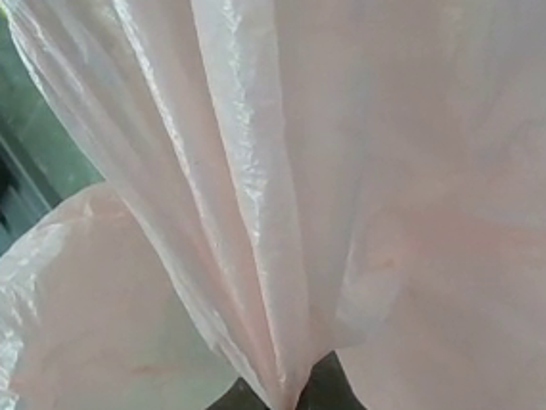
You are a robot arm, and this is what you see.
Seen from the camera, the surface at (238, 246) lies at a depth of 12.2 centimetres.
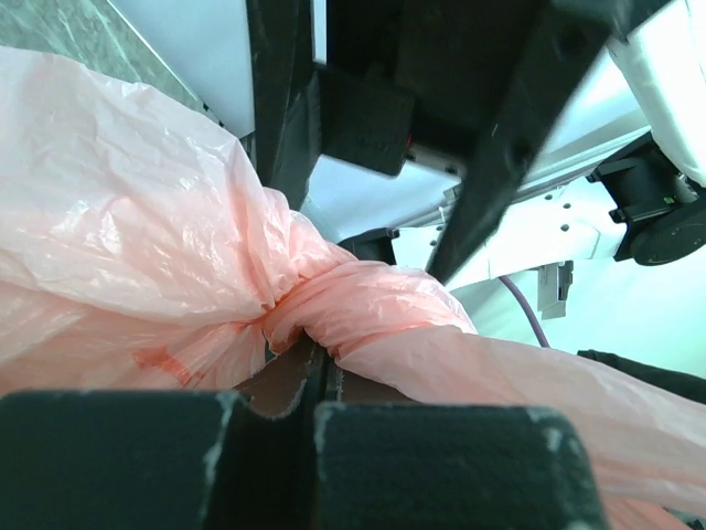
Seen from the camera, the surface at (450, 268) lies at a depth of 15.1 centimetres.
